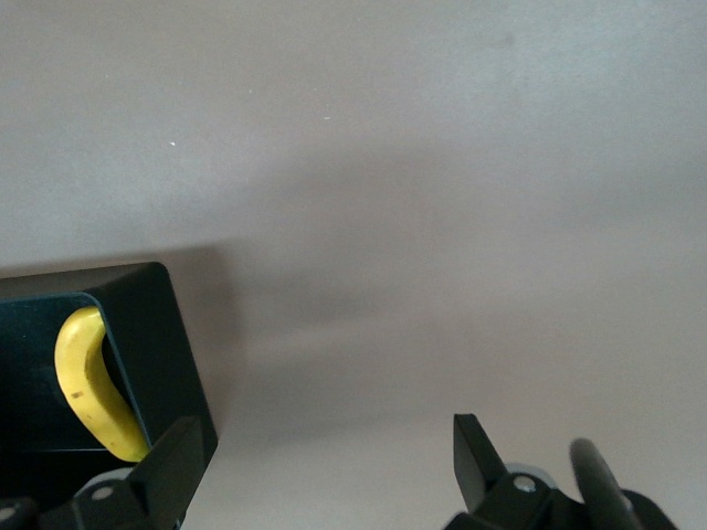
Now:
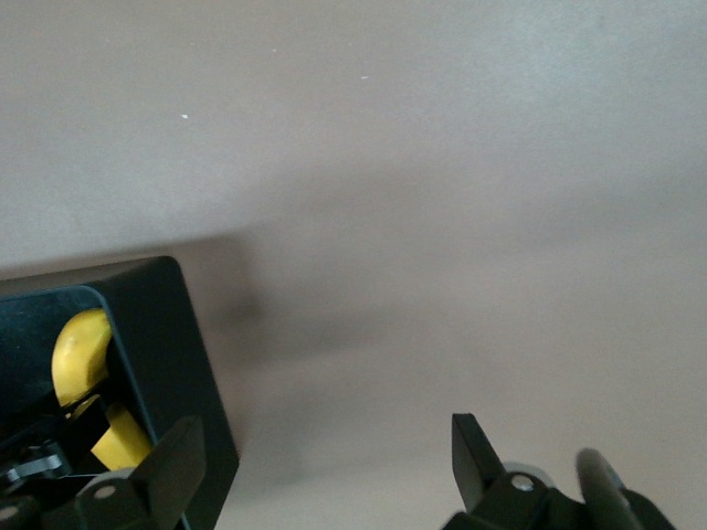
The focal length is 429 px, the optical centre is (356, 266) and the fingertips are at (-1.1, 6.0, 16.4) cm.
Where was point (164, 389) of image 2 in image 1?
[150, 378]
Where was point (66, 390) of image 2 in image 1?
[67, 376]
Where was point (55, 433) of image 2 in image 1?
[58, 412]
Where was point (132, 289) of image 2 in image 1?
[123, 294]
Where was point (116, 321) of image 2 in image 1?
[110, 322]
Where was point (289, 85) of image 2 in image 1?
[264, 121]
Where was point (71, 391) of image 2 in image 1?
[71, 377]
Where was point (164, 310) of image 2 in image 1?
[151, 311]
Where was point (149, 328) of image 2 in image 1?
[138, 326]
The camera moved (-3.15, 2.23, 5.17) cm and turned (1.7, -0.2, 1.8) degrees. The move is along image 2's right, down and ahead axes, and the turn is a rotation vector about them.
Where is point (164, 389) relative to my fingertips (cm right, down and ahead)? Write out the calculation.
In image 1: (150, 378)
Lens distortion: small
With the camera's turn undone = (150, 378) rotated by (-1.7, 0.2, -1.8) degrees = (154, 398)
Shift in x = 154 - 164 = -10 px
Pixels from centre = 154 - 356 = -202 px
Depth = (focal length * move right - pixels from centre * move ahead) / shift = (429 * (-3.15) - (-202) * 5.17) / (-10) = (-1351.35 - (-1044.34)) / (-10) = -307.01 / (-10) = 30.7 cm
Right of the camera = (x - centre x) * depth / focal length = (164 - 356) * 30.7 / 429 = -13.7 cm
Down from the camera = (y - centre y) * depth / focal length = (389 - 266) * 30.7 / 429 = 8.8 cm
From the fingertips = (right, down, depth) - fingertips = (-13.7, 8.8, 30.7) - (-1.1, 6.0, 16.4) = (-12.6, 2.8, 14.3) cm
Between the fingers? no
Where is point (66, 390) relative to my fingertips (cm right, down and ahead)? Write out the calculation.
In image 1: (67, 376)
Lens distortion: small
With the camera's turn undone = (67, 376) rotated by (-1.7, 0.2, -1.8) degrees = (71, 398)
Shift in y = 398 - 390 = 8 px, too small to triangulate
Depth by eye ~ 32.7 cm
Right of the camera ~ -22.4 cm
Down from the camera ~ 9.6 cm
From the fingertips = (right, down, depth) - fingertips = (-22.4, 9.6, 32.7) - (-1.1, 6.0, 16.4) = (-21.3, 3.6, 16.3) cm
Between the fingers? no
